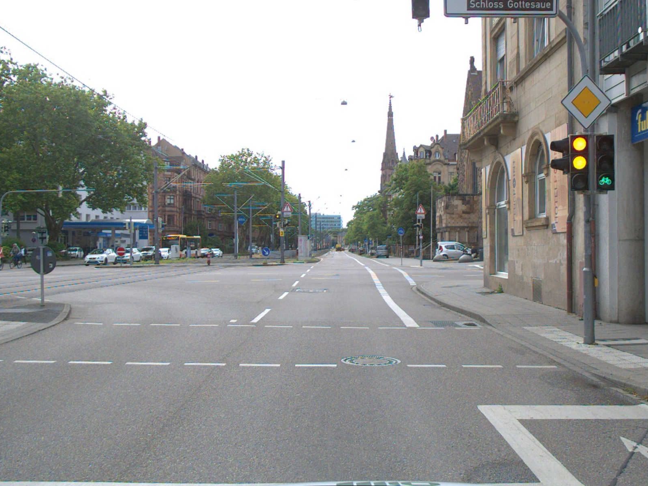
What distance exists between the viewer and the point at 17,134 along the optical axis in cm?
7207

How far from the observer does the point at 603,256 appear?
12412mm

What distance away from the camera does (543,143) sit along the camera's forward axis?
50.6 ft

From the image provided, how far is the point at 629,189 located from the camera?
11.9m

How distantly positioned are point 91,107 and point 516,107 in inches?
2580

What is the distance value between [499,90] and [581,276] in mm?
6546

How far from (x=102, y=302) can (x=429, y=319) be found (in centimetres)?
857

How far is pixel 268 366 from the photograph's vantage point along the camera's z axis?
315 inches

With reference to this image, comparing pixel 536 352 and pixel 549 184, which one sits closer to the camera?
pixel 536 352

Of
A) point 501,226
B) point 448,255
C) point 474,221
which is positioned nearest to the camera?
point 501,226

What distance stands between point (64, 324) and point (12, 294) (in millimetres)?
8927

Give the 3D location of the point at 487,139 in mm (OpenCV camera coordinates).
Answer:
(4948, -3004, 19618)

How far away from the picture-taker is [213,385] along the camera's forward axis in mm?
7051

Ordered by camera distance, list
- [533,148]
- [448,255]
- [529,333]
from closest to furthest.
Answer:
[529,333], [533,148], [448,255]

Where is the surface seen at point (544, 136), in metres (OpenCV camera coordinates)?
(5.20, -2.40, 15.22)

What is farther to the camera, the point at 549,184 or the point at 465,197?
the point at 465,197

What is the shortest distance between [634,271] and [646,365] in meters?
4.43

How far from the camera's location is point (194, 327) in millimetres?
11672

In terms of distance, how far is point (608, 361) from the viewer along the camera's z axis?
8.26 meters

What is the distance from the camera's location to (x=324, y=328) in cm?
1192

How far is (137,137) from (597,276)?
2929 inches

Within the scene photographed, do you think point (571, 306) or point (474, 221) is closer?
point (571, 306)

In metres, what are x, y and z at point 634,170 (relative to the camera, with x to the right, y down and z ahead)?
(5.76, -1.28, 11.87)
